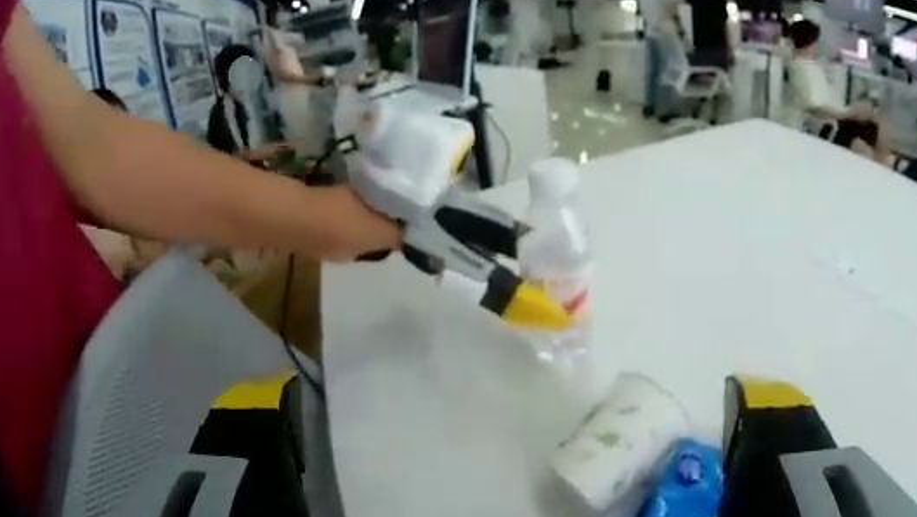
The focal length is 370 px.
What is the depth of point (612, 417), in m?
0.194
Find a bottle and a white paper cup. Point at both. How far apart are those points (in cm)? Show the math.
Bottle: at (555, 250), depth ≈ 24.4 cm
White paper cup: at (621, 441), depth ≈ 17.8 cm
Offset in the image plane ≈ 11.3 cm
Depth offset = 24.4 - 17.8 = 6.6 cm
Straight-line distance = sqrt(offset in the image plane^2 + depth offset^2) = sqrt(11.3^2 + 6.6^2) = 13.1 cm
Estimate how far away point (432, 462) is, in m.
0.231
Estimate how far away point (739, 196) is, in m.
0.520
